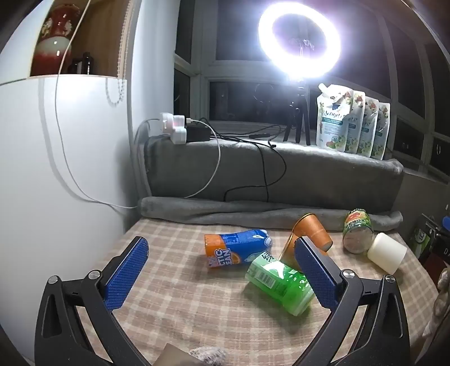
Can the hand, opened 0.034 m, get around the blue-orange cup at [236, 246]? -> no
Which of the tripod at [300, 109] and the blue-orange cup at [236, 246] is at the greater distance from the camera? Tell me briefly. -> Probably the tripod.
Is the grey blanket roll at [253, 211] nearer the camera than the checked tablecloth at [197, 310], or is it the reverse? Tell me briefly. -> The checked tablecloth, it seems.
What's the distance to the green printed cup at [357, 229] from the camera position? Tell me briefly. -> Roughly 0.289 m.
